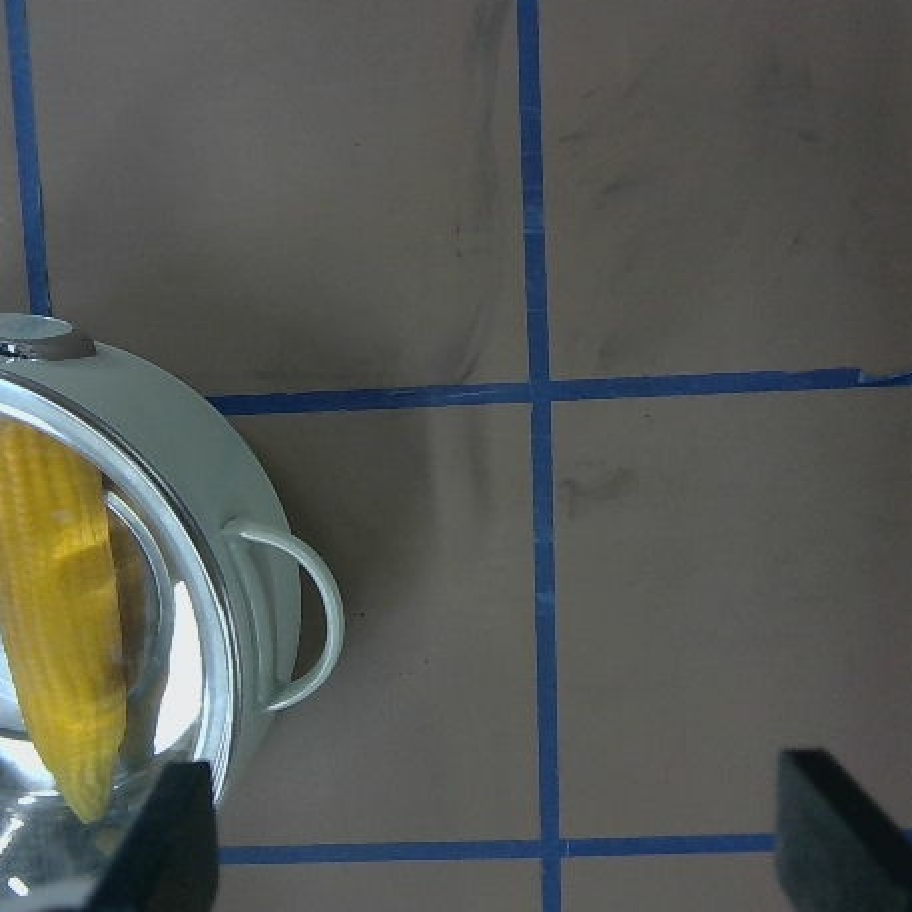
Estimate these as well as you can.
Q: How far do I shift left or right to line up with the corn?
A: Left 6.5 inches
Q: Tell me how much farther the gripper must advance to line up with the corn.
A: 8.4 inches
